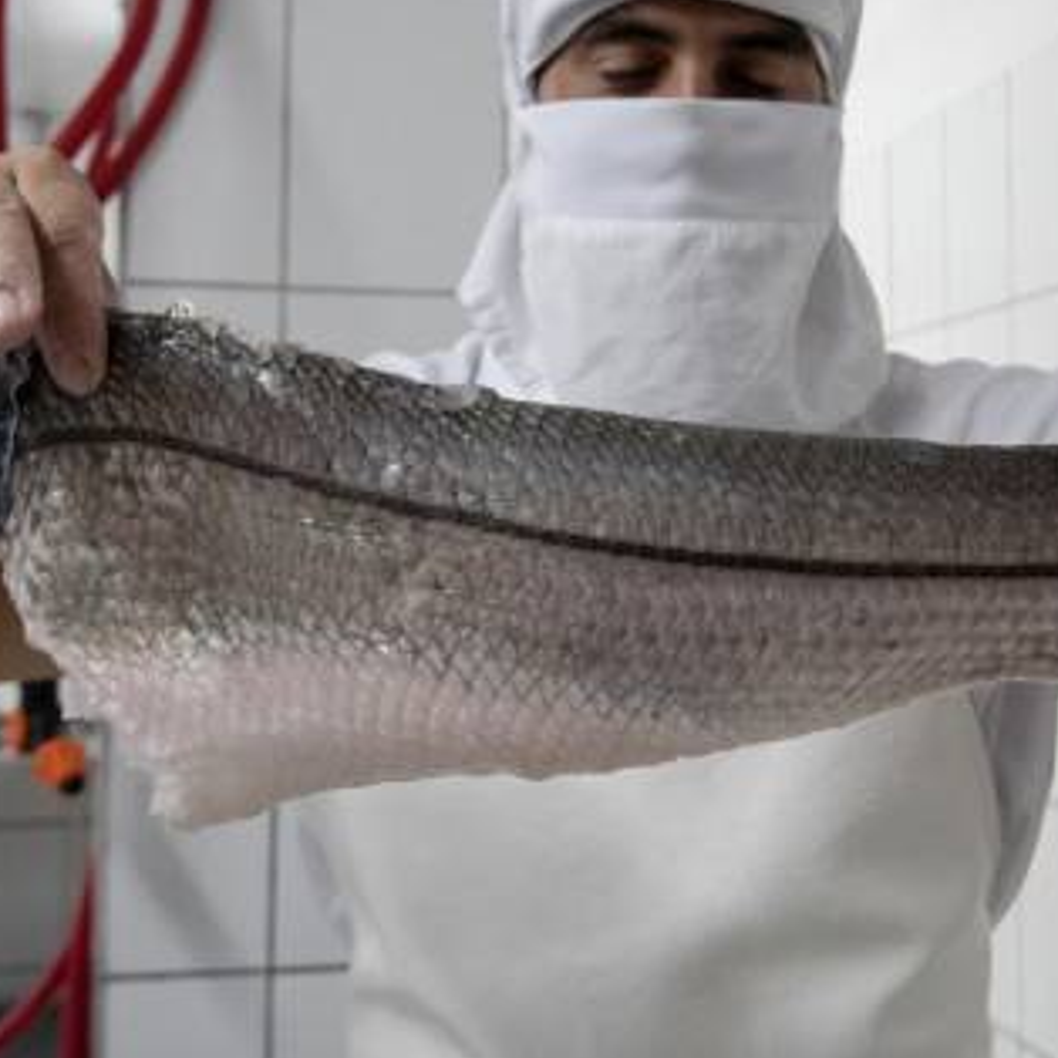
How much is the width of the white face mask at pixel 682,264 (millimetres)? 256mm
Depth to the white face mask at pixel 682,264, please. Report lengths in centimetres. 120.7cm
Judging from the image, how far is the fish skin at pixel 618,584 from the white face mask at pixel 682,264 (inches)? 14.1in
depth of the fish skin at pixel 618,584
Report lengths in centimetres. 89.5cm
